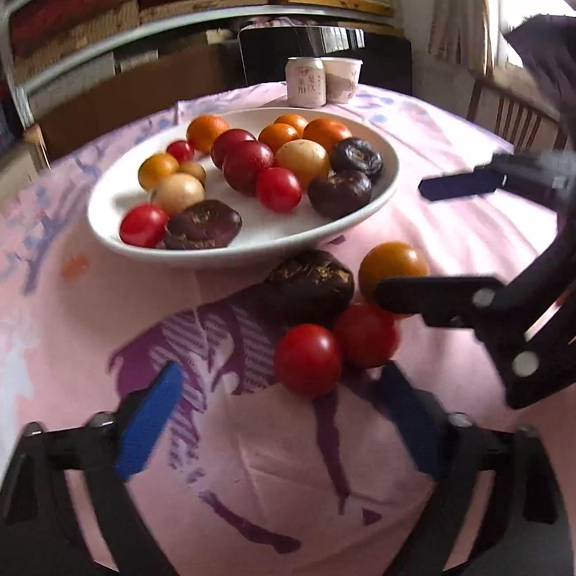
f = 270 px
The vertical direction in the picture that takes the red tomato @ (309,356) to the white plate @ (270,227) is up.
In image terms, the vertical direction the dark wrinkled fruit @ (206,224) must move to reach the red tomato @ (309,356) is down.
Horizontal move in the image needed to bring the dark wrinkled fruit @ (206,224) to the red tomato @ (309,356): right.
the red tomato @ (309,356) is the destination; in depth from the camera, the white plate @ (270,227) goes closer
